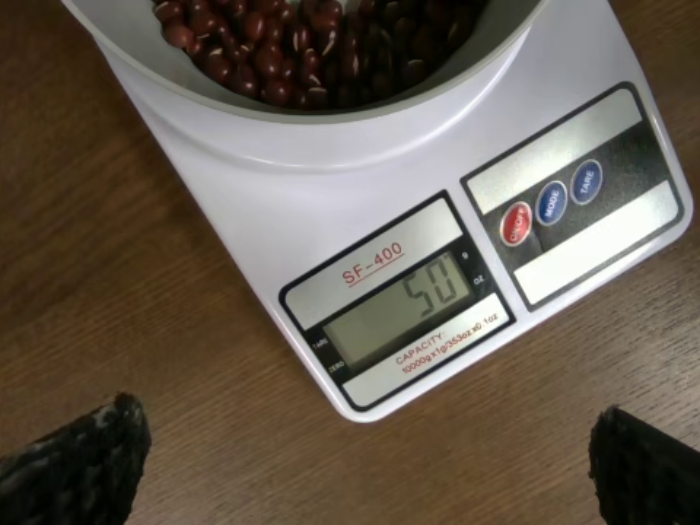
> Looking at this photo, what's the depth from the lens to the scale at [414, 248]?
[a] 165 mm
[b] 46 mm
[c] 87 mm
[a]
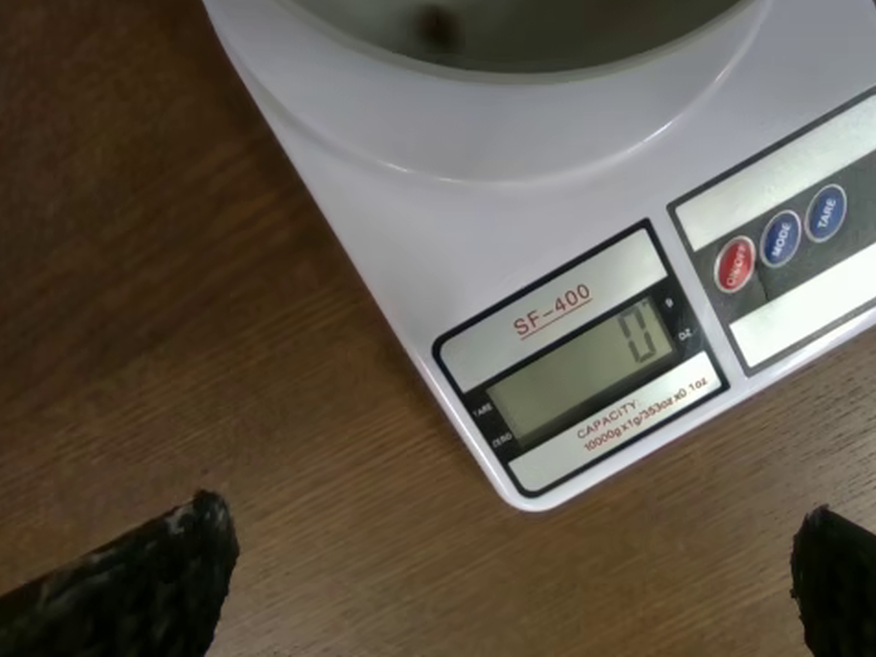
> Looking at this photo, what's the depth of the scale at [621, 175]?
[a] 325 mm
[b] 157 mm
[b]
